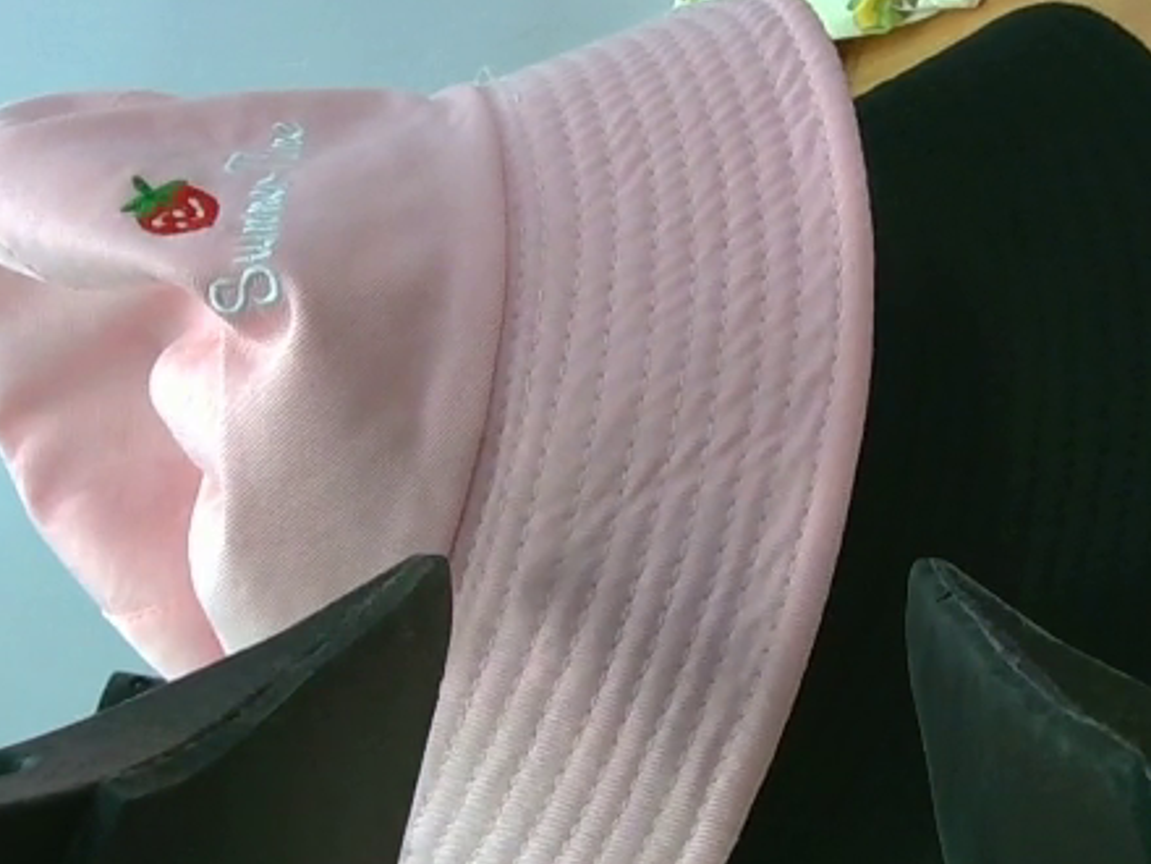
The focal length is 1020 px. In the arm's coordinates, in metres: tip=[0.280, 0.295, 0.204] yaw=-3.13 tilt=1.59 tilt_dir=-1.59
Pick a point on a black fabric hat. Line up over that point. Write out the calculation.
Black fabric hat: at (1068, 438)
Spot straight below the gripper: (748, 609)
Gap right in the picture ≈ 0.028 m
Gap up in the picture ≈ 0.035 m
Picture right, in the arm's axes = (cos(yaw), sin(yaw)) = (cos(-3.13), sin(-3.13)) = (-1.000, -0.012)
Picture up, in the arm's axes = (-sin(yaw), cos(yaw)) = (0.012, -1.000)
Move = gap right × picture right + gap up × picture up = 0.028 × (-1.000, -0.012) + 0.035 × (0.012, -1.000) = (-0.028, -0.035) m
Target = tip + move = (0.280, 0.295) + (-0.028, -0.035) = (0.252, 0.260) m
Length of the move = √((-0.028)² + (-0.035)²) = 0.045 m
Lined up already (within 0.02 m)? 0.045 ≥ 0.02, so no
